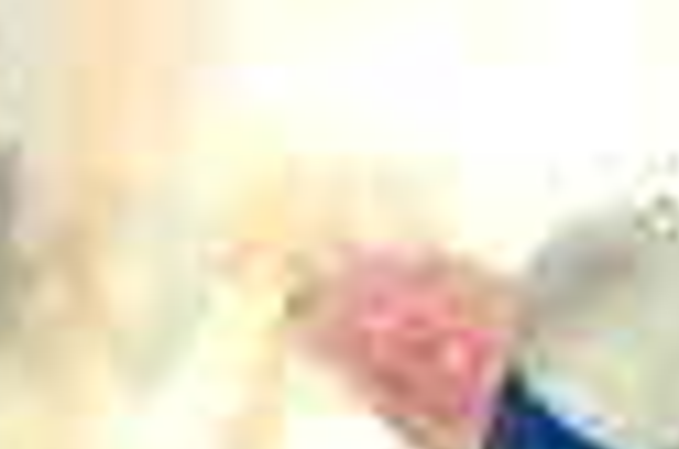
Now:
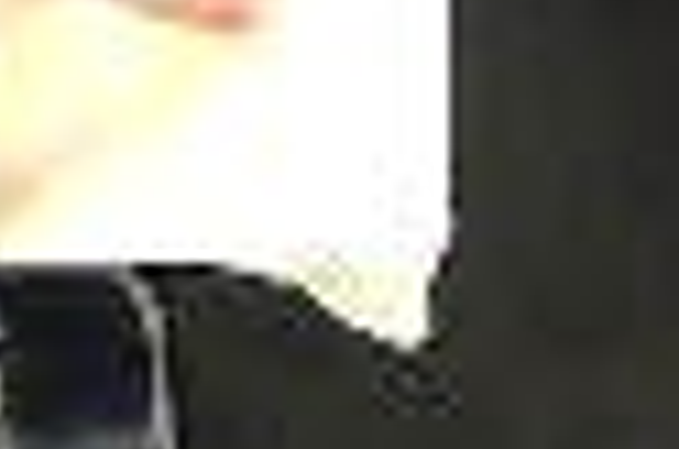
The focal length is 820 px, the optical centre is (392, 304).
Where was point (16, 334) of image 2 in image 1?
out of view
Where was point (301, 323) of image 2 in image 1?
out of view
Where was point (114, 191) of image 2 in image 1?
out of view
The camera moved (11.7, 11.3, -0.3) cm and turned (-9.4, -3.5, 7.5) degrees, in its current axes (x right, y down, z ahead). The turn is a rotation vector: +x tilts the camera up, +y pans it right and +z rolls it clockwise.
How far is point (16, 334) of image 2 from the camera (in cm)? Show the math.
Same point in image 1: out of view, so can't triangulate
Estimated depth ≈ 63.6 cm
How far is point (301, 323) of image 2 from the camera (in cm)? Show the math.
Same point in image 1: out of view, so can't triangulate
Estimated depth ≈ 99.0 cm
